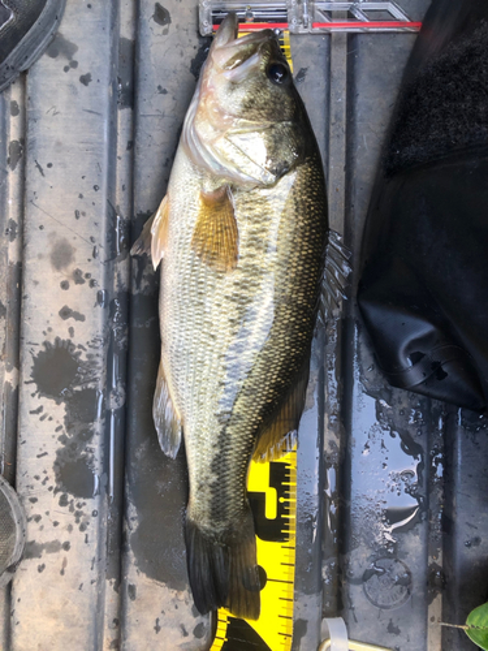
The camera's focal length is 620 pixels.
Roughly how long would you say the fish is, in cm? A rough figure will do. Answer: 45 cm
What's the z-distance of the fish from the camera, in cm? A rough figure will do. Answer: 47 cm
Compared to 11 cm, is the fish wider? Yes or no? Answer: yes
